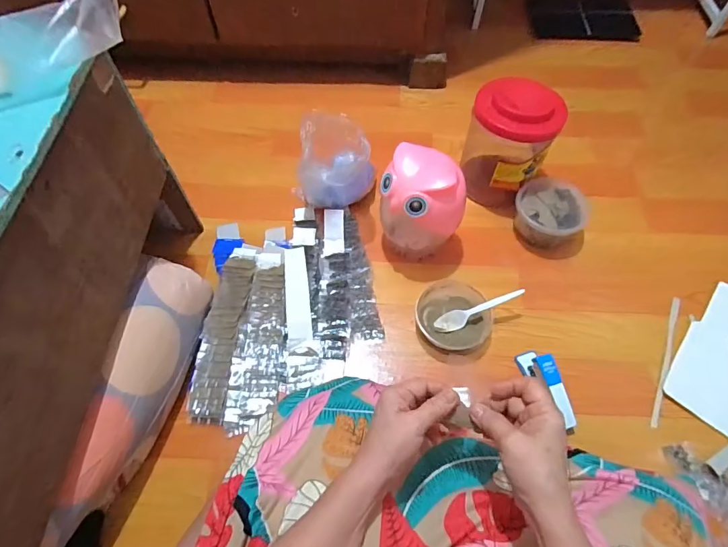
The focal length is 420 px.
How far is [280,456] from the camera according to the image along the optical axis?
442 mm

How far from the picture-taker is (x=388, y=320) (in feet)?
2.20

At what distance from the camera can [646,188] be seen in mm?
793

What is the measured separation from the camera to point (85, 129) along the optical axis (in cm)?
43.9

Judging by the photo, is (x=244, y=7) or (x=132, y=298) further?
(x=244, y=7)

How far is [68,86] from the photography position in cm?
40.8

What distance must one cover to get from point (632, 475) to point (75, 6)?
0.72 m

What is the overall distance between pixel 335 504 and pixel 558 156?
0.78 meters

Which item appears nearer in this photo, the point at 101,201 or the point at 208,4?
the point at 101,201

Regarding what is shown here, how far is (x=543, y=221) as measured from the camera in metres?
0.70

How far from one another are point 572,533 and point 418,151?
0.48 meters

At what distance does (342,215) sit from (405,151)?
7.47 inches

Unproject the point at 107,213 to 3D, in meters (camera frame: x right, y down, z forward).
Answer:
(-0.296, -0.069, 0.485)

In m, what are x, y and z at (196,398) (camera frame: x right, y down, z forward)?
(-0.232, 0.173, 0.582)

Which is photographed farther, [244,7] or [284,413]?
[244,7]

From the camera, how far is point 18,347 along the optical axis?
35.8 centimetres

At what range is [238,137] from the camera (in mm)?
922

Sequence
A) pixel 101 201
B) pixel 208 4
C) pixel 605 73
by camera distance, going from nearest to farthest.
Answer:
pixel 101 201 → pixel 208 4 → pixel 605 73

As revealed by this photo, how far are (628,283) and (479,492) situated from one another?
1.483 feet

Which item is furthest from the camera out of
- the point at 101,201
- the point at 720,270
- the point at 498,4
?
the point at 498,4

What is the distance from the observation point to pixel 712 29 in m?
1.03

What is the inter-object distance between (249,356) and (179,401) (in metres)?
0.11

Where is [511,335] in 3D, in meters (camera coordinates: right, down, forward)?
(0.228, 0.096, 0.653)
